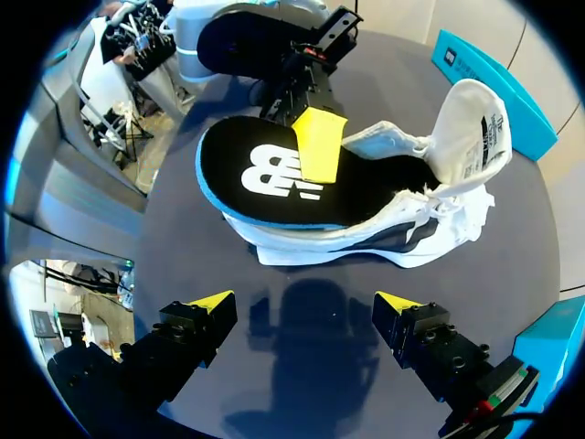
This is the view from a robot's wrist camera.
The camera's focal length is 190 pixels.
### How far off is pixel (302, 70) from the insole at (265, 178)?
The direct distance between the insole at (265, 178) and pixel (302, 70) works out to 8.7 centimetres.

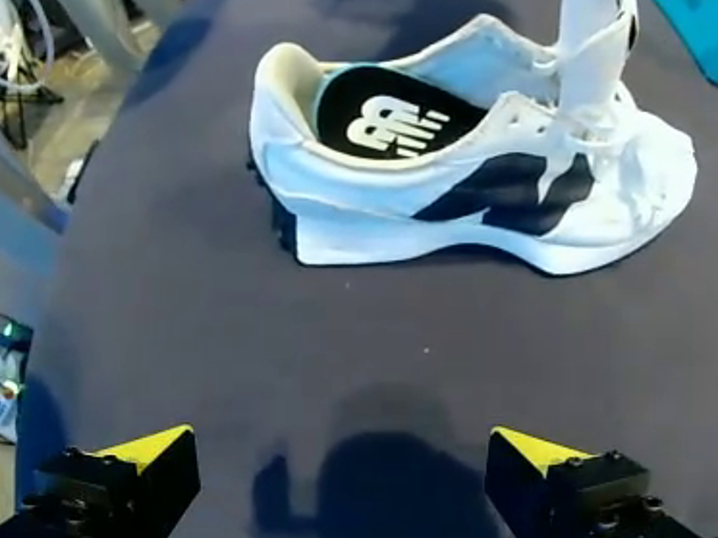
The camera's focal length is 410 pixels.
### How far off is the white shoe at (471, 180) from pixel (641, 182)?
The direct distance between pixel (641, 182) and the white shoe at (471, 180) works out to 11.0 centimetres.

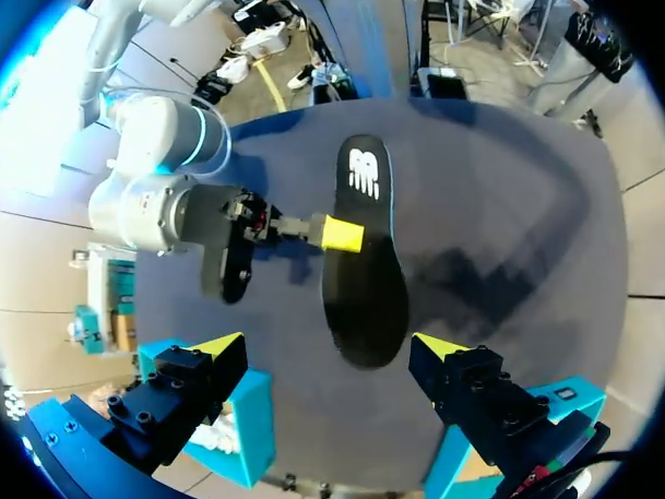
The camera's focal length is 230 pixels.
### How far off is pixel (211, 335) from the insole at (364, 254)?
The direct distance between the insole at (364, 254) and pixel (211, 335) works out to 50.4 centimetres.

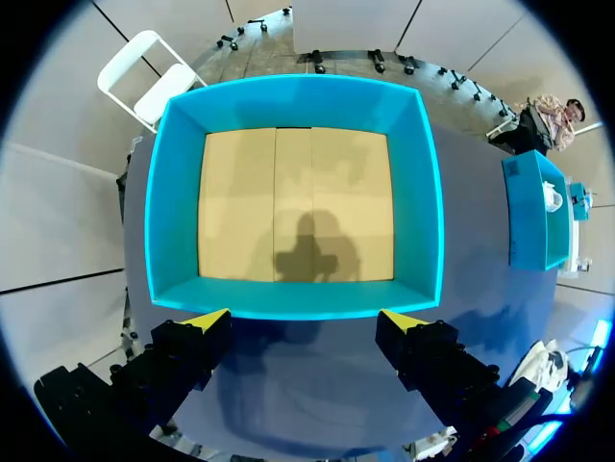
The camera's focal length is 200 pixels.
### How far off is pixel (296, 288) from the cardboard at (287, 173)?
The direct distance between the cardboard at (287, 173) and pixel (296, 288) works out to 19.0 centimetres.

